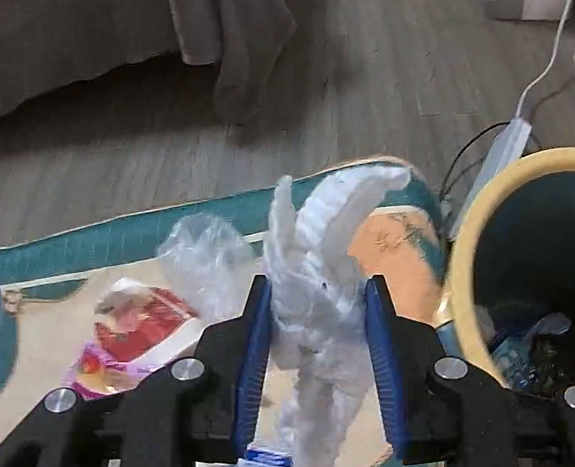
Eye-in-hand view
distance from the bin at pixel <470, 234> to the spot at <242, 140>?
A. 54.8cm B. 76.8cm
Answer:
A.
I'm checking: the bin at pixel <470, 234> further than 20cm from the camera?
A. No B. Yes
Answer:
B.
How far into the scene is the spot at <77, 298>, counting from the camera?
A. 61.2cm B. 99.8cm C. 23.1cm D. 37.6cm
Answer:
D.
Depth to the spot at <242, 140>, please.
A. 76.2cm B. 53.1cm
Answer:
A.
i need the depth for the spot at <116, 266>
A. 37.9cm B. 72.4cm C. 19.9cm D. 138.2cm
Answer:
A.
At what distance from the camera does the spot at <71, 67> appear?
A. 159.5cm B. 74.5cm C. 34.8cm
Answer:
B.
How far does the spot at <74, 169> lie from the point of view of this shot?
A. 54.5cm B. 83.1cm
Answer:
B.
how far away is the spot at <96, 131> from the camera in this shot
A. 87.7cm B. 55.3cm
Answer:
A.
